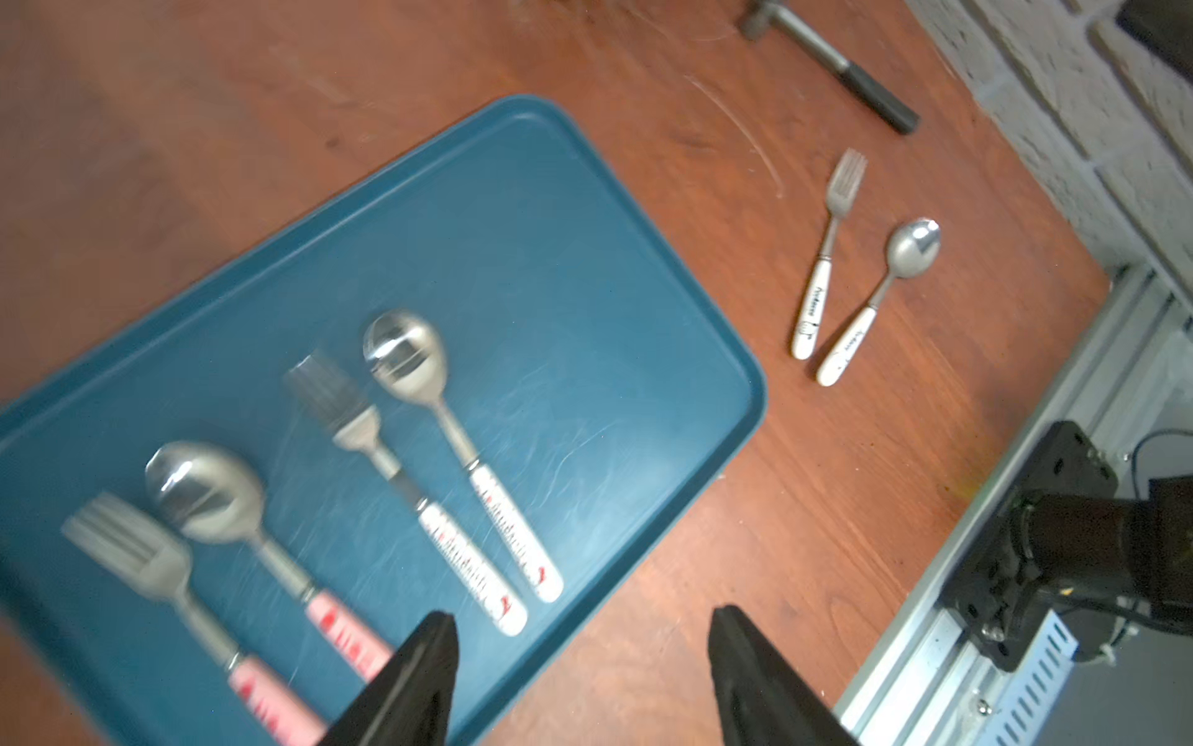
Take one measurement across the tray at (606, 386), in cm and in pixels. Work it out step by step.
True size ≈ 27.3 cm
Edges: (232, 262), (519, 691)
Apparent size = √((519 - 232)² + (691 - 262)²) = 516 px
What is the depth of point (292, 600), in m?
0.219
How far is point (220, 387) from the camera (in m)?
0.225
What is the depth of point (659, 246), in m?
0.295
